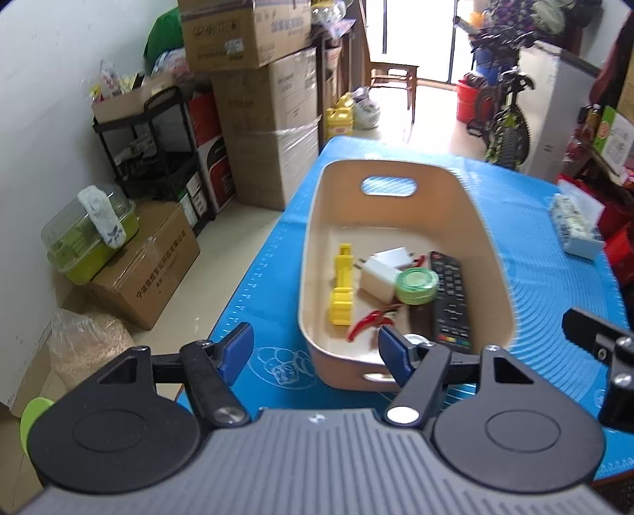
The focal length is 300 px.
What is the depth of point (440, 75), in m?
2.53
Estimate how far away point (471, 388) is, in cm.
29.0
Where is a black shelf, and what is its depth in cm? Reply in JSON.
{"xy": [159, 151], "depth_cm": 82.1}
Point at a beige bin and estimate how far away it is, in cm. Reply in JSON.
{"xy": [462, 227], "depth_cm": 36.6}
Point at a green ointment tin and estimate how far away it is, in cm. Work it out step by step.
Pixel: (417, 280)
Opposite edges: (394, 286), (438, 286)
Apparent size = 438 - 394 = 44 px
Real size ~ 4.9 cm
Depth = focal length * real size / apparent size = 300 * 4.9 / 44 = 33.4 cm
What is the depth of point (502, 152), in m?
0.67
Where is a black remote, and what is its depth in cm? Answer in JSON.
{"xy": [451, 301], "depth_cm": 32.0}
